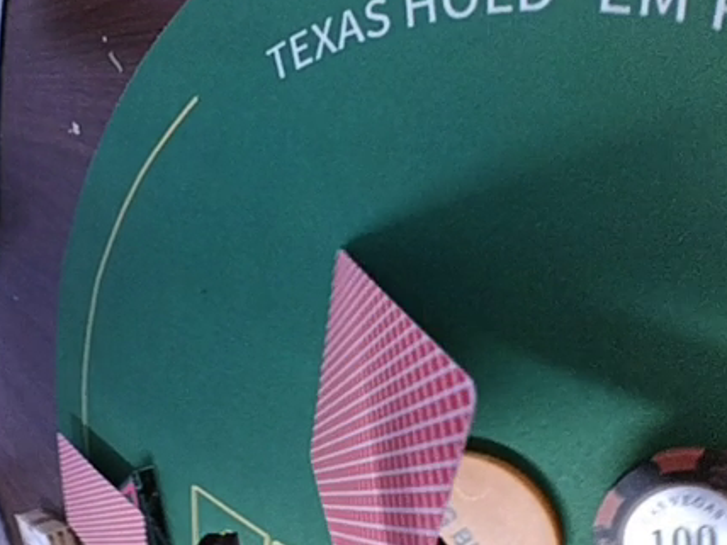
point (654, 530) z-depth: 9.7 cm
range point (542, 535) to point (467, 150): 9.0 cm
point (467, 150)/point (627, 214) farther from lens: point (467, 150)
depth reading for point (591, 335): 11.3 cm
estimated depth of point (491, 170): 12.4 cm
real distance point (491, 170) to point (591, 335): 4.1 cm
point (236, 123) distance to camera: 17.2 cm
